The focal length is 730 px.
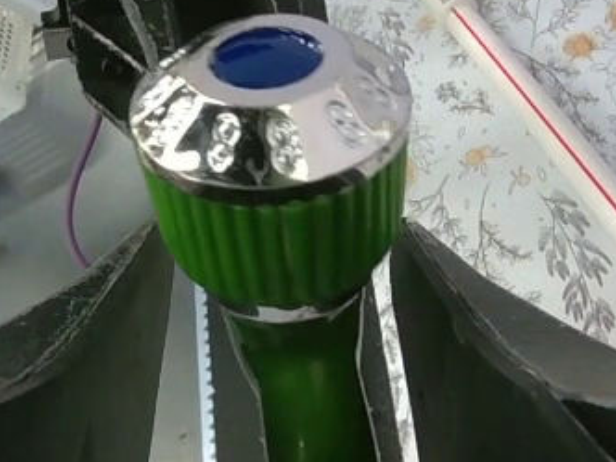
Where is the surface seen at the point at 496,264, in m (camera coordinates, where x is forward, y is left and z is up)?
(0.480, -0.122, -0.021)

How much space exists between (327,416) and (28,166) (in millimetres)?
785

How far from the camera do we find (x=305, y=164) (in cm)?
8.8

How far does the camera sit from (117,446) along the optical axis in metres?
0.103

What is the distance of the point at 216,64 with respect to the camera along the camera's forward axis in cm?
9.3

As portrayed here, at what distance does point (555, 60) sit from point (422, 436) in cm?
44.4

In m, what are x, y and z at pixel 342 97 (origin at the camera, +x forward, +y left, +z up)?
(0.090, -0.004, 0.017)

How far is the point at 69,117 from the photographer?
0.818 meters

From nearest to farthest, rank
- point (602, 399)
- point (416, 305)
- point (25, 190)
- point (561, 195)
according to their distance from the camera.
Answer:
point (602, 399)
point (416, 305)
point (561, 195)
point (25, 190)

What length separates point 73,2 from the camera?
0.200m

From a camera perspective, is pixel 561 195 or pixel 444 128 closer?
pixel 561 195

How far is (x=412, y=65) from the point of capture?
1.891 ft

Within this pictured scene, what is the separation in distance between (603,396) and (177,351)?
0.556 m

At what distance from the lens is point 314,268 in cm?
9.9

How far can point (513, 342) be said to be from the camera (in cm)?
8.8

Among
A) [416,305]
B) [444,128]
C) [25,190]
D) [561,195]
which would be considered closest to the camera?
[416,305]

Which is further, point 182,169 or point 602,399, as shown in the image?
point 182,169

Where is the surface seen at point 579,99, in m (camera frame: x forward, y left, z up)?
(0.488, -0.184, 0.089)

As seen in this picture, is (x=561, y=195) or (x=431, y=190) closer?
(x=561, y=195)

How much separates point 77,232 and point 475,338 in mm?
691

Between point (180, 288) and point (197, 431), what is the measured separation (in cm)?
12.1

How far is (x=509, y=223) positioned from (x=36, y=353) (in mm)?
433

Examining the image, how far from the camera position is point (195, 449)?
556 millimetres
